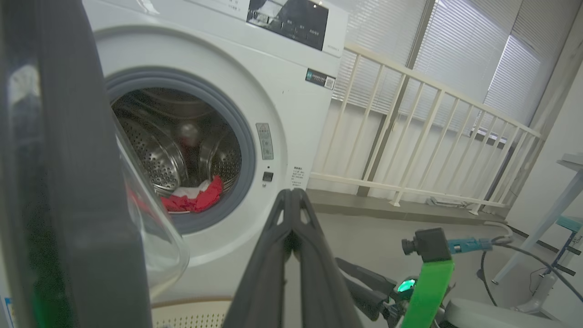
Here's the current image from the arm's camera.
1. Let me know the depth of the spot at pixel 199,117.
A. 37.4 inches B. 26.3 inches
B. 26.3 inches
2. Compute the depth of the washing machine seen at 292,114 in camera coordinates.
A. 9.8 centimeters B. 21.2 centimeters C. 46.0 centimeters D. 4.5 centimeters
C. 46.0 centimeters
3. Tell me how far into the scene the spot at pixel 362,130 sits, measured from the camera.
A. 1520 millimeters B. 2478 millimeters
A. 1520 millimeters
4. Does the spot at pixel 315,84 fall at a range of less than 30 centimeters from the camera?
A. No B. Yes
A. No
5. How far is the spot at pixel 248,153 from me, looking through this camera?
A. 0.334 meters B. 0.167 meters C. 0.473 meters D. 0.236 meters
C. 0.473 meters
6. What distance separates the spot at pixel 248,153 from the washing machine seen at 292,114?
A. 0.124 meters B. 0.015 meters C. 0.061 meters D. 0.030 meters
A. 0.124 meters
